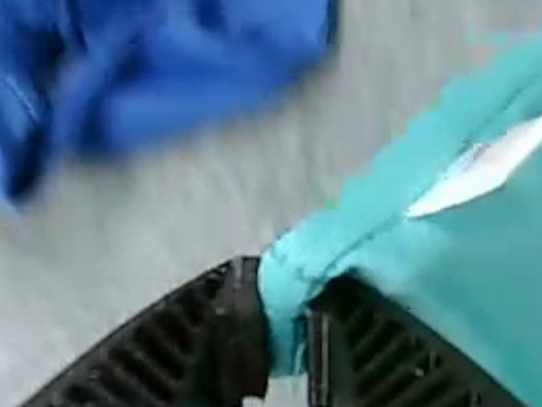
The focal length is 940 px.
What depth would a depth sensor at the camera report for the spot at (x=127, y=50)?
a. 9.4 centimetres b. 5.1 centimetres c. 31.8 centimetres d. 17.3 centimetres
c
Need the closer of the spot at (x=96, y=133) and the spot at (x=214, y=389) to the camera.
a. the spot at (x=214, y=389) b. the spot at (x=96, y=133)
a
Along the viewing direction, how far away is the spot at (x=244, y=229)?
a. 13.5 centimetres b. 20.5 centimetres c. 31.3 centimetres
c
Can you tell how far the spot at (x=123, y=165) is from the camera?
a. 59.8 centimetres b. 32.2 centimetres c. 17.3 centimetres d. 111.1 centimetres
b
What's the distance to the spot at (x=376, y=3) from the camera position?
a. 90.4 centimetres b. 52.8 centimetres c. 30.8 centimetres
c
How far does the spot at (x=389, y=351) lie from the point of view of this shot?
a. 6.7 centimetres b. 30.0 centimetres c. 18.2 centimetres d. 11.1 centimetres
d
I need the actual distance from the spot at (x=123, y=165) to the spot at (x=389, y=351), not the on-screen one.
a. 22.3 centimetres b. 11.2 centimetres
a
